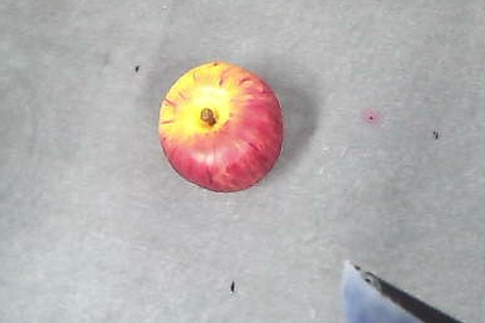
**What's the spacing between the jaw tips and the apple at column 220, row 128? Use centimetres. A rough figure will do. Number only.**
18

